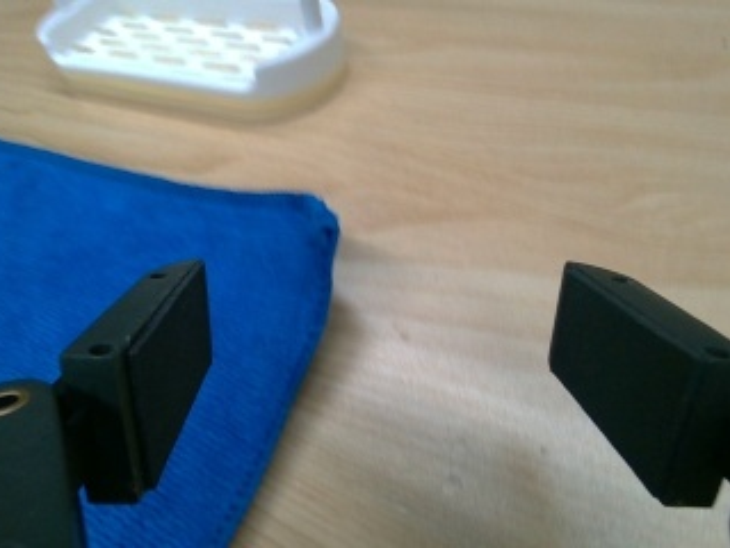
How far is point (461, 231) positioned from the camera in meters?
0.165

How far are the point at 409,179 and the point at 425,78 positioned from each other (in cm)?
6.4

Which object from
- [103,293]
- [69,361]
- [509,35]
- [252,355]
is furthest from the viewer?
[509,35]

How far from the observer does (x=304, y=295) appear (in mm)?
155

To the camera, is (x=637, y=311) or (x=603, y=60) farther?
(x=603, y=60)

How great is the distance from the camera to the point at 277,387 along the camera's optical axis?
139 mm

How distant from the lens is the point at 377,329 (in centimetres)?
14.7

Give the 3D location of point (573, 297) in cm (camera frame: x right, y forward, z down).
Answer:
(3.9, 9.5, 0.4)

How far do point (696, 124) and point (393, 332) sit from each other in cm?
13.6

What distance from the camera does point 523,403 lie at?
130 mm

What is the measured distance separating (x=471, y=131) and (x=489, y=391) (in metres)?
0.107

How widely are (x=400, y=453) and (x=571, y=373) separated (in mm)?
50

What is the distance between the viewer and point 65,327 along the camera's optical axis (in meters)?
0.161

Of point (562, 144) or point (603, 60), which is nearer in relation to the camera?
point (562, 144)

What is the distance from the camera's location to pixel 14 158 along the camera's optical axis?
22.0 cm

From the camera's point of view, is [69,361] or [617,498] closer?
[69,361]

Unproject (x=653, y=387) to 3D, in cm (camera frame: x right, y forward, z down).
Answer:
(4.2, 7.4, 1.7)

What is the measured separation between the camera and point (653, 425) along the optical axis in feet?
0.243

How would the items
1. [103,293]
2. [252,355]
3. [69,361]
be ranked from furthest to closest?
[103,293] > [252,355] > [69,361]

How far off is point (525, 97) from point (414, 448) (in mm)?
149

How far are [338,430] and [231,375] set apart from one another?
0.036 meters

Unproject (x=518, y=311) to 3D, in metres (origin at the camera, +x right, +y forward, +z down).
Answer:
(0.044, 0.145, 0.011)

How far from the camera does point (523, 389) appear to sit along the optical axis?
0.132m
